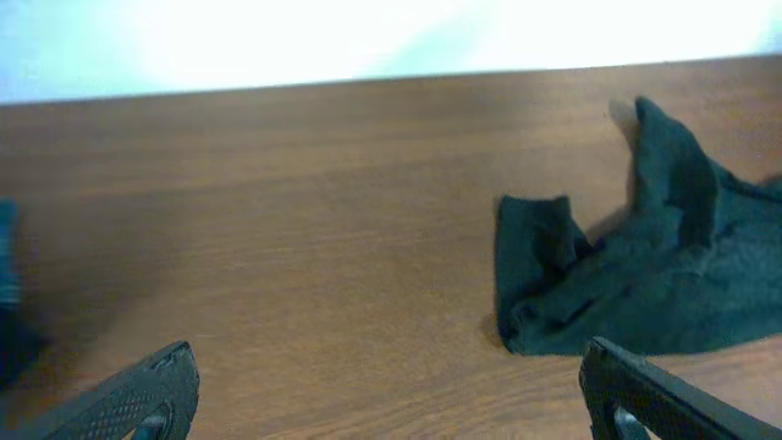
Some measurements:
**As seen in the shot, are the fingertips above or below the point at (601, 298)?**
Below.

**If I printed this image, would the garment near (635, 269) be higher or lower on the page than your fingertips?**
Higher.

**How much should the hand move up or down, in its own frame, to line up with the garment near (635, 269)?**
129 mm down.

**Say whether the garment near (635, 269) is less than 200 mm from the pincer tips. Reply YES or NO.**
NO.

